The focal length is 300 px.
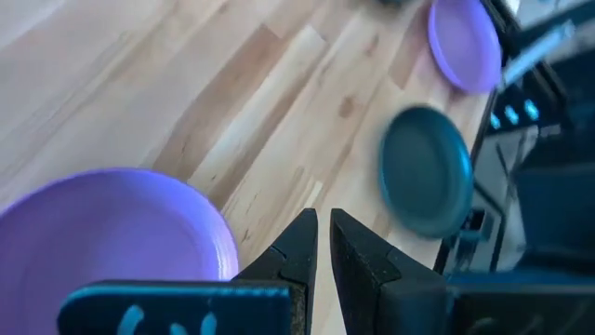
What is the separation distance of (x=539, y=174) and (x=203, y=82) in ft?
8.196

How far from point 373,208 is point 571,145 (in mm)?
2471

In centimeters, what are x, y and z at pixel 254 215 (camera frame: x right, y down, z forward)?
(-4.9, 4.9, 32.8)

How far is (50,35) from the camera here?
0.849ft

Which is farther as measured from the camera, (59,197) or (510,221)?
(510,221)

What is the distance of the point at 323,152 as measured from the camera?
38.2 centimetres

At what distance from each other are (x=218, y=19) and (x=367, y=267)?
13.70 inches

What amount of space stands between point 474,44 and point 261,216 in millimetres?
541

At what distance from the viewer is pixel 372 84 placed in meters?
0.440

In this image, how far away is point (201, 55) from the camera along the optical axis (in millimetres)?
322

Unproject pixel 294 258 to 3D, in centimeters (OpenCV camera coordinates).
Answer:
(-0.1, 2.0, 6.7)

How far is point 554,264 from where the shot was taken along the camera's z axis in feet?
6.651

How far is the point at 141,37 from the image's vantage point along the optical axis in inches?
11.60

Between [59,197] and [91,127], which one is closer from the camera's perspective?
[59,197]

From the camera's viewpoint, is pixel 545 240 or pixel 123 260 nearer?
pixel 123 260

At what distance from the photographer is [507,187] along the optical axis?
2.215 metres

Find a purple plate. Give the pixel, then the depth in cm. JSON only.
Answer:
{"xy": [103, 223], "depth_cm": 25.6}

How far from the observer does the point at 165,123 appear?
0.970ft
